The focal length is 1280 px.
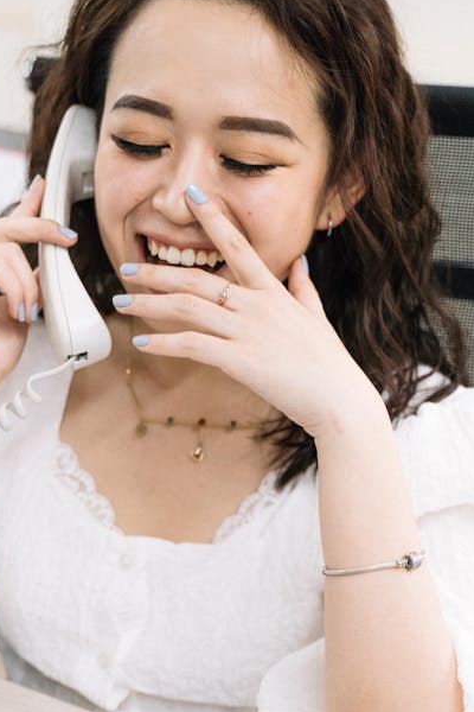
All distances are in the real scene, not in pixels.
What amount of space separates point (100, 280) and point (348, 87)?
0.35 meters

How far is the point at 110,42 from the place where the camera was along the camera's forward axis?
46.6 inches

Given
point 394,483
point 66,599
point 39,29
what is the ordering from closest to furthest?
point 394,483, point 66,599, point 39,29

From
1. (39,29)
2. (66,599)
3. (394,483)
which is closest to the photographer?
(394,483)

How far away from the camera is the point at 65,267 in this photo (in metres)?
1.14

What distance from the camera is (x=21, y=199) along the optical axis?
1.22 m

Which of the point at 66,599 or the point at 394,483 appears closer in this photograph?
the point at 394,483

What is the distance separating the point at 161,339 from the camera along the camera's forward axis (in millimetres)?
982

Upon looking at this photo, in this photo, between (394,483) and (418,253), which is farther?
(418,253)

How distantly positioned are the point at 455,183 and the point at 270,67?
261 mm

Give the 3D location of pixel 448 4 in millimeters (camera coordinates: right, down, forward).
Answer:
(369, -612, 2307)

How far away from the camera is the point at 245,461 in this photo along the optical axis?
116 centimetres

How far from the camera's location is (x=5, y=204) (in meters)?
1.78

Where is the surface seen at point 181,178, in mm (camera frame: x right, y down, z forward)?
(-45, -143, 1047)

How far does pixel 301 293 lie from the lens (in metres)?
1.06

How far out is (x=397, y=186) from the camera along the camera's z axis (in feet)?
3.83

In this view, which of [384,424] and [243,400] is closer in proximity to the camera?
[384,424]

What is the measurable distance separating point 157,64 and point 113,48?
13 cm

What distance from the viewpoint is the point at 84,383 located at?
123 centimetres

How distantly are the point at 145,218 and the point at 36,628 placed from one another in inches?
14.9

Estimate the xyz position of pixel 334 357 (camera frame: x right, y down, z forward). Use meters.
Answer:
(0.07, 0.00, 0.98)

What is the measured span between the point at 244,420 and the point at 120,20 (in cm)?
37

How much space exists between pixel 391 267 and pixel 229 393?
0.62ft
